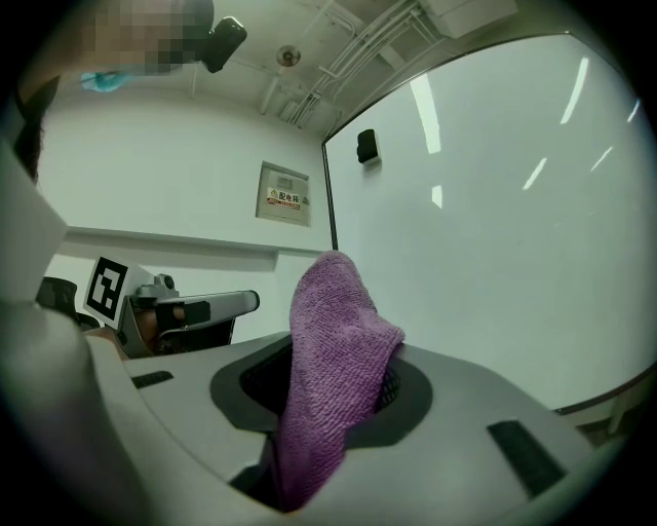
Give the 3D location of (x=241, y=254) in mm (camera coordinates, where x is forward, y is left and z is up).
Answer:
(1034, 586, 12)

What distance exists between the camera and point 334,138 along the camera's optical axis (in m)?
0.513

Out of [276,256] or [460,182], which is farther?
[276,256]

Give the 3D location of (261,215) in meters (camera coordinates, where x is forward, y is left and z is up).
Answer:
(1.071, 0.457, 0.299)

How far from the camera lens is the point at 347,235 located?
0.421m

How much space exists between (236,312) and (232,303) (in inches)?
0.39

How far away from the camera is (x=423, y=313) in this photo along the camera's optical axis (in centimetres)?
25.9

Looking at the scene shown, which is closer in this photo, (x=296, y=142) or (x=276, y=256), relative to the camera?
(x=276, y=256)

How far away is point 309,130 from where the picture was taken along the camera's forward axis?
63.56 inches

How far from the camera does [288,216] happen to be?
1203 mm

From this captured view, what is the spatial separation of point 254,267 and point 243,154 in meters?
0.933

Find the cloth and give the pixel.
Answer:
[332,353]

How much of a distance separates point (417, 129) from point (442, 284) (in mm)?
370

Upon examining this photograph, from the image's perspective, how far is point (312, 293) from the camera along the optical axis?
0.080 meters

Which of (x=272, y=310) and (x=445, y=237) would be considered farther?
(x=272, y=310)

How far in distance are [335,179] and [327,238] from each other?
851mm

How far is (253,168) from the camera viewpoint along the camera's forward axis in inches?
42.58

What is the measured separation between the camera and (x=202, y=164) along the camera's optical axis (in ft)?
2.786
